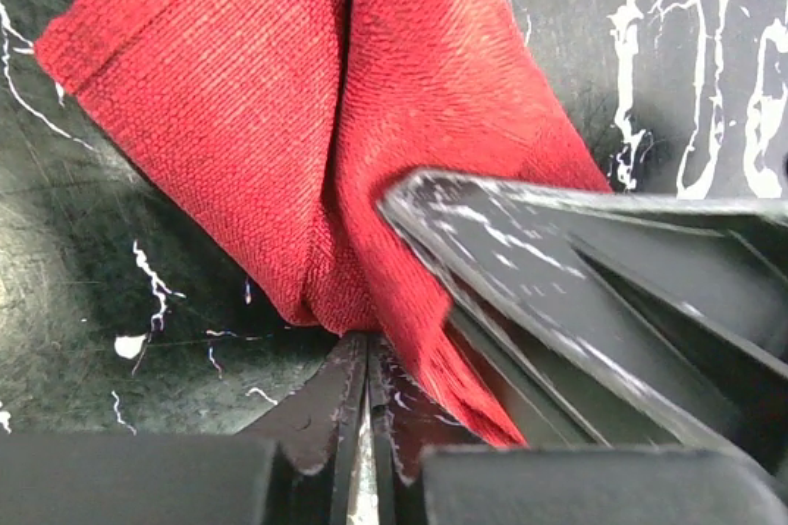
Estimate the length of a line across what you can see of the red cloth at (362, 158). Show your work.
True span ~ 8.4 cm
Edges: (247, 270), (511, 15)
Span in pixels = sqrt((511 - 247)**2 + (270 - 15)**2) = 367 px
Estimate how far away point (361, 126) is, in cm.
12.6
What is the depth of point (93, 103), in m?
0.107
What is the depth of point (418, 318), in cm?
11.7
